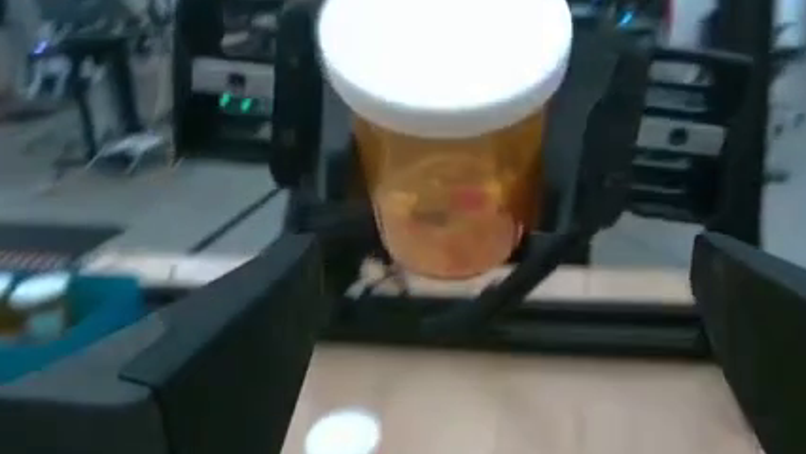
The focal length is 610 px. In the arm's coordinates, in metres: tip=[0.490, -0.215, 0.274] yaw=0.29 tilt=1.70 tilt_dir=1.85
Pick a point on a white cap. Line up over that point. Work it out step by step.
White cap: pixel (443, 25)
Going straight down, the gripper lands at: (511, 263)
Gap right in the image ≈ -0.011 m
Gap up in the image ≈ 0.011 m
Image right, in the arm's axes = (cos(yaw), sin(yaw)) = (cos(0.29), sin(0.29)) = (0.958, 0.286)
Image up, in the arm's axes = (-sin(yaw), cos(yaw)) = (-0.286, 0.958)
Move = gap right * image right + gap up * image up = -0.011 * (0.958, 0.286) + 0.011 * (-0.286, 0.958) = (-0.014, 0.007) m
Target = tip + move = (0.490, -0.215) + (-0.014, 0.007) = (0.476, -0.208) m
Length of the move = sqrt((-0.014)^2 + 0.007^2) = 0.016 m
Lined up to begin with (within 0.02 m)? 0.016 < 0.02, so yes
